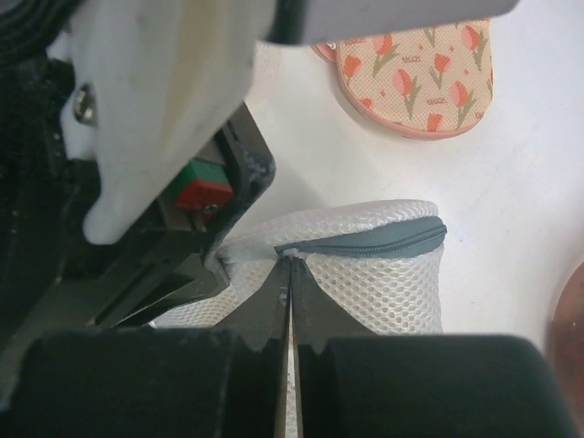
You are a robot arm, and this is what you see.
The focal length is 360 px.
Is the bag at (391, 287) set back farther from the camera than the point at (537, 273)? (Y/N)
N.

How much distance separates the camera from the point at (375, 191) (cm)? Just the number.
39.6

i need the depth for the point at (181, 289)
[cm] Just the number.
13.9

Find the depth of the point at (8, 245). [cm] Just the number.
6.3

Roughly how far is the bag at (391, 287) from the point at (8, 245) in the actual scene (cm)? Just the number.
13.4

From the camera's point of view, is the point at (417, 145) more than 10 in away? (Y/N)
Y.

